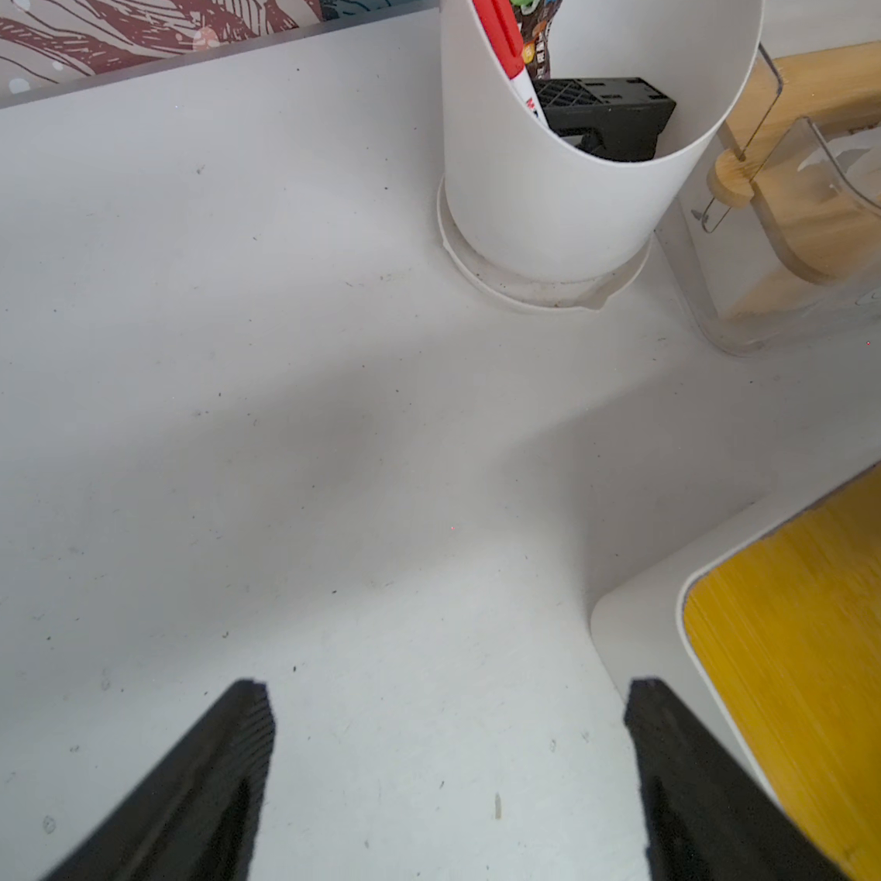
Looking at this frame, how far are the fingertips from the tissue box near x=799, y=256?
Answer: Estimated at 0.217 meters.
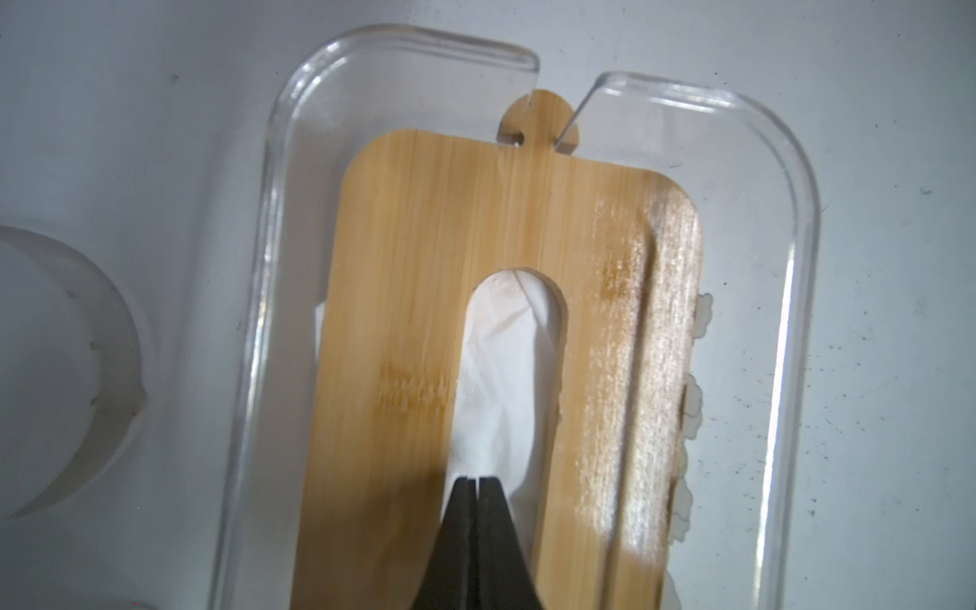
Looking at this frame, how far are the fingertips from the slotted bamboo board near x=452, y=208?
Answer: Estimated at 0.075 meters.
